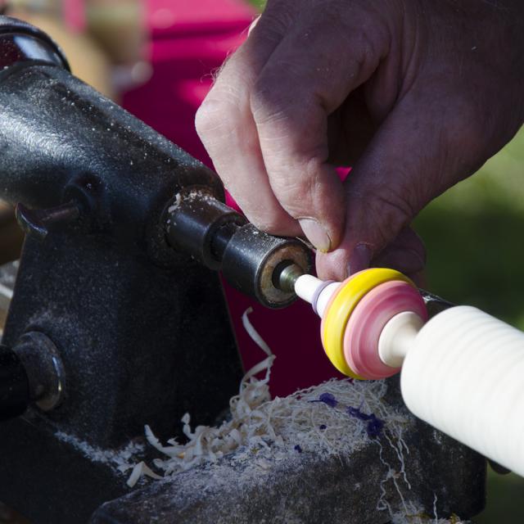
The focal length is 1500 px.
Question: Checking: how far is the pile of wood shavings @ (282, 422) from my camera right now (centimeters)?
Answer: 61.5 cm

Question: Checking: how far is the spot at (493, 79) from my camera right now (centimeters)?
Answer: 63.6 cm

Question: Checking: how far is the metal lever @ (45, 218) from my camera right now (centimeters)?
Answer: 62.3 cm

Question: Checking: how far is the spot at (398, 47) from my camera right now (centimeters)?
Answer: 62.0 cm

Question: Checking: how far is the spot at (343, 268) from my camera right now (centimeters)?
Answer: 59.9 cm

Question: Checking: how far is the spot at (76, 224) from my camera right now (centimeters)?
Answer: 64.0 cm

